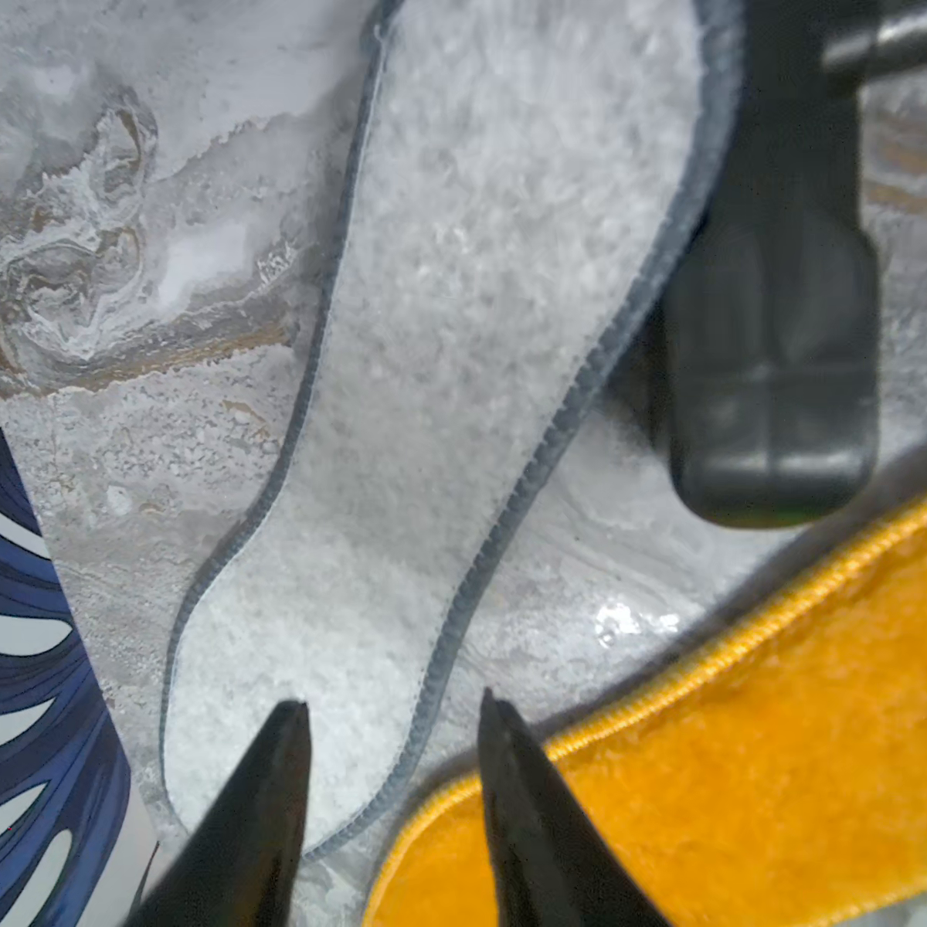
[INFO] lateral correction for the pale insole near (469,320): Right
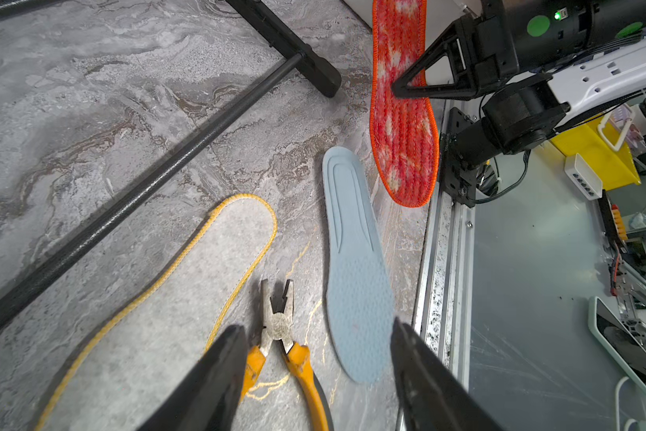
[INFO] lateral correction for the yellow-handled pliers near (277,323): Left
